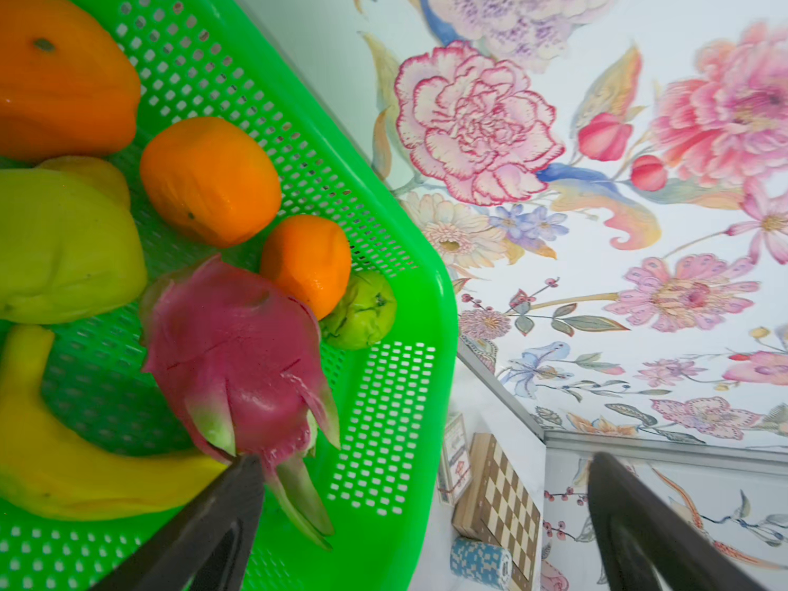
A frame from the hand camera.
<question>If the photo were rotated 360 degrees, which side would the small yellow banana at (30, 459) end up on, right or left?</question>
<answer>left</answer>
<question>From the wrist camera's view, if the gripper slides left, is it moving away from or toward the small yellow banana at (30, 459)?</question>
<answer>toward</answer>
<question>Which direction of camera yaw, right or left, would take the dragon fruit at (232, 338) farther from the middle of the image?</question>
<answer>right</answer>
